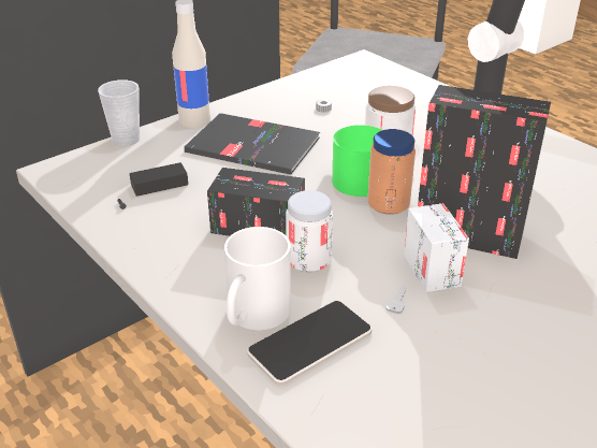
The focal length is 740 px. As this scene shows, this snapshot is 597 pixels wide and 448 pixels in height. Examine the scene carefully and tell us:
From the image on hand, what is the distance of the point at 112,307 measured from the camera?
6.553ft

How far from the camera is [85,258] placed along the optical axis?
186.2cm

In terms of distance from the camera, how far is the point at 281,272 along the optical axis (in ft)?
2.972

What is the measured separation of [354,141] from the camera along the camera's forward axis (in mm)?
1235

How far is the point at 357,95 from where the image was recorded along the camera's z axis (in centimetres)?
150.0

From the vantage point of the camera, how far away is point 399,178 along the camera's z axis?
3.643 ft

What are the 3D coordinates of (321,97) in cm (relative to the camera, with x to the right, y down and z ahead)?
(4.7, -25.7, 149.2)

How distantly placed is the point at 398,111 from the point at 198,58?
370 millimetres

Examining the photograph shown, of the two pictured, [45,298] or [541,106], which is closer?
[541,106]

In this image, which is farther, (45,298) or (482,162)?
(45,298)

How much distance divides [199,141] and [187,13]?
8.76 inches

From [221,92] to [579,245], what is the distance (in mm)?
1086

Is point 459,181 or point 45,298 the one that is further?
point 45,298

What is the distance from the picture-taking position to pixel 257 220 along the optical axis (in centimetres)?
107.7

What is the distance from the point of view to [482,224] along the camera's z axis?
41.34 inches

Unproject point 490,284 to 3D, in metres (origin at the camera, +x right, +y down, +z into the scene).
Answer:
(0.263, 0.082, 1.018)

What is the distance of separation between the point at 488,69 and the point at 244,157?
0.449 metres
